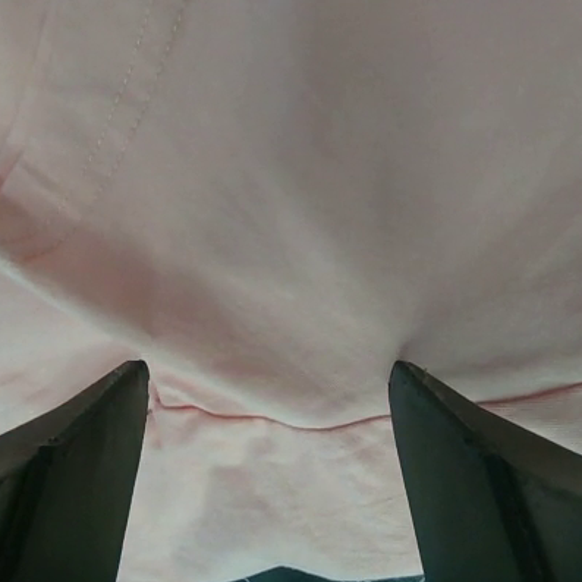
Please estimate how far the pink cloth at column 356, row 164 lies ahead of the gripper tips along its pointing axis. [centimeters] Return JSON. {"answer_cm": 2.6}
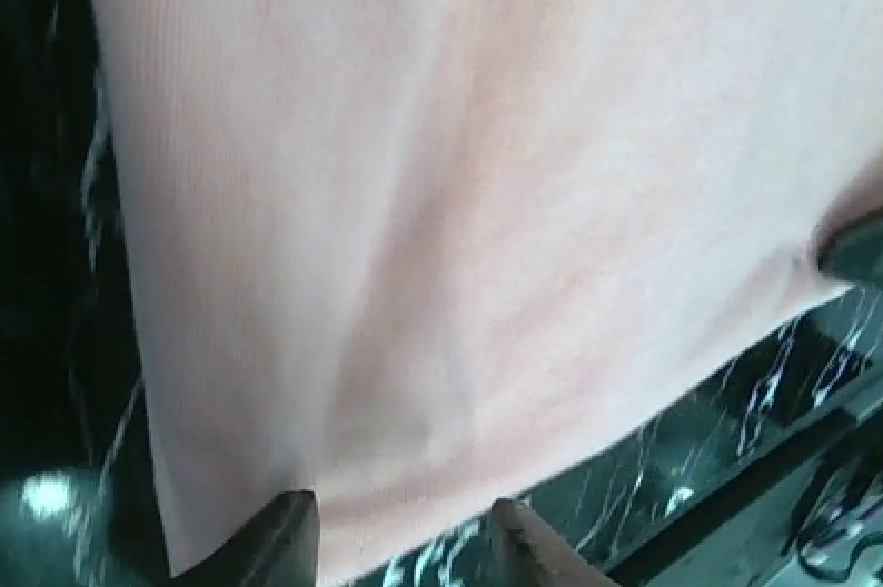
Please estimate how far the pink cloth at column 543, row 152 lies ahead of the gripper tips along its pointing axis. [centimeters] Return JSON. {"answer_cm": 4.6}
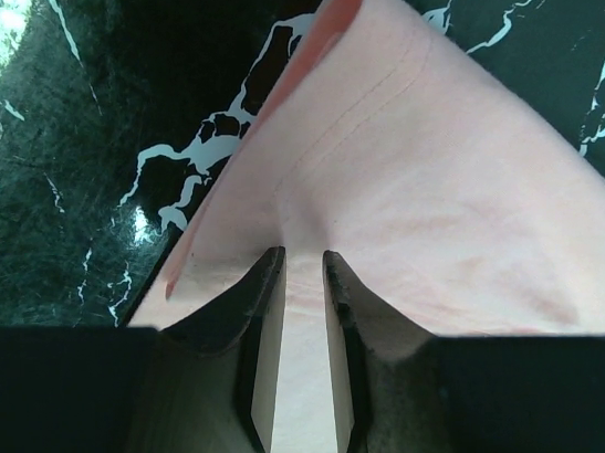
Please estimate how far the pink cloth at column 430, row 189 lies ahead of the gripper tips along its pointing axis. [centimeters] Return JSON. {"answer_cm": 2.3}
